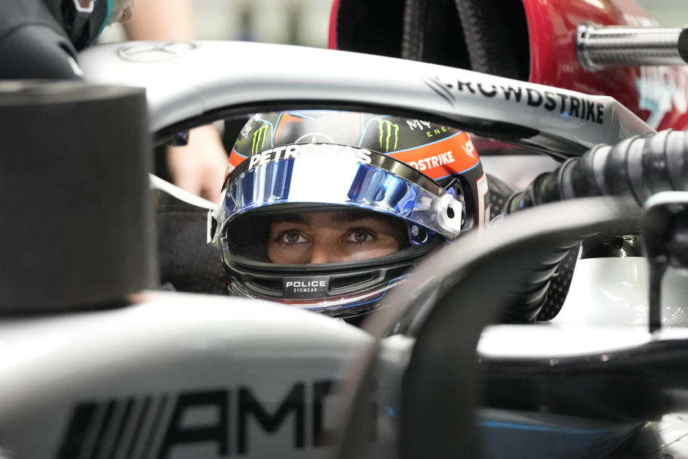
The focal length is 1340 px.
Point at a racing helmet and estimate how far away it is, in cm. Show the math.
Position in the image: (345, 192)
Edge pixels: (210, 235), (481, 168)
Apparent size = sqrt((481 - 210)^2 + (235 - 168)^2) = 279 px
Actual size ≈ 30.2 cm
Depth = focal length * actual size / apparent size = 1340 * 30.2 / 279 = 145.0 cm
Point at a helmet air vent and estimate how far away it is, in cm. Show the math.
Position in the image: (350, 280)
Edge pixels: (330, 285), (374, 276)
Apparent size = sqrt((374 - 330)^2 + (285 - 276)^2) = 45 px
Actual size ≈ 4.9 cm
Depth = focal length * actual size / apparent size = 1340 * 4.9 / 45 = 145.9 cm
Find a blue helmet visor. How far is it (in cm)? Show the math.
Position in the image: (335, 186)
Edge pixels: (228, 178), (460, 204)
Apparent size = sqrt((460 - 228)^2 + (204 - 178)^2) = 233 px
Actual size ≈ 24.8 cm
Depth = focal length * actual size / apparent size = 1340 * 24.8 / 233 = 142.6 cm
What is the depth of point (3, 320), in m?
0.81
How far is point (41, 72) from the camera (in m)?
0.92
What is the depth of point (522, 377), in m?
0.92
